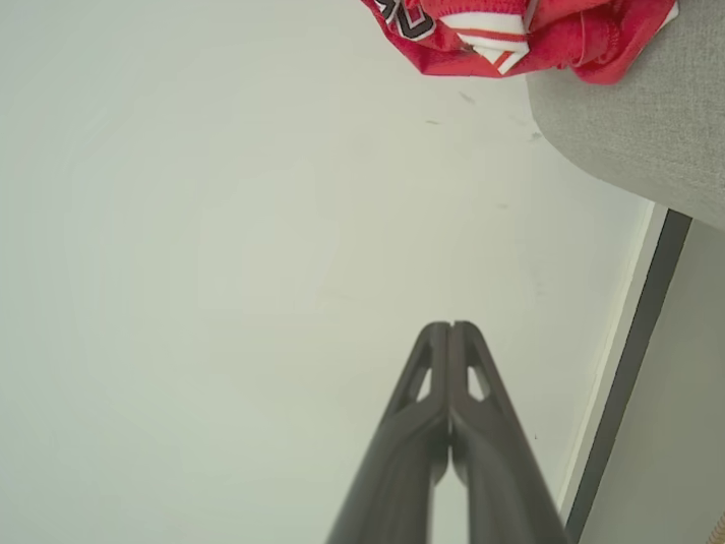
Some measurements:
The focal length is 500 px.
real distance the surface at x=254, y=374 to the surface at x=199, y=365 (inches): 2.8
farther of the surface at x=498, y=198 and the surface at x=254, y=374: surface at x=254, y=374
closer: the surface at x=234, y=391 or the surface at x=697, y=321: surface at x=697, y=321
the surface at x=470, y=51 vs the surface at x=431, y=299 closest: surface at x=470, y=51
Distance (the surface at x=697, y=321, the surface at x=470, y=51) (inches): 20.1
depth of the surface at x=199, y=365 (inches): 28.5
